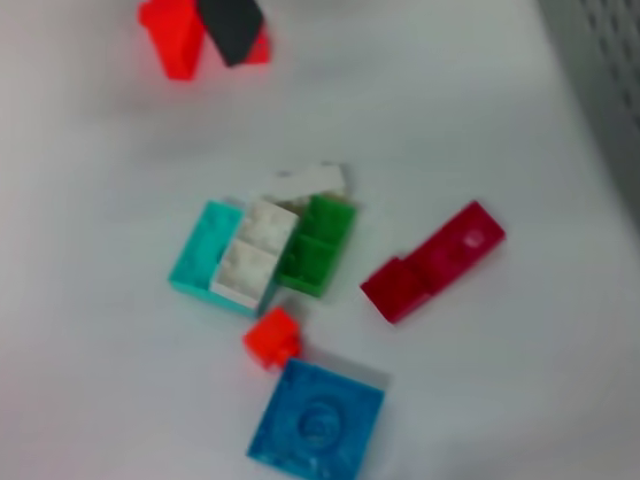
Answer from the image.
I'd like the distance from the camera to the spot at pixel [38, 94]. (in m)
Approximately 0.273 metres.
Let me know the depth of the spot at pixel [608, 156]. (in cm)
Estimated at 23.3 centimetres.
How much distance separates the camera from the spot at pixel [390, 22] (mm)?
Depth: 278 millimetres.
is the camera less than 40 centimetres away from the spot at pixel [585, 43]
Yes
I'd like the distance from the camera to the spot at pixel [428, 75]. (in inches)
10.5 inches or so.
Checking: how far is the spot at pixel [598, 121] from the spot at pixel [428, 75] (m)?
That's roughly 0.066 metres.
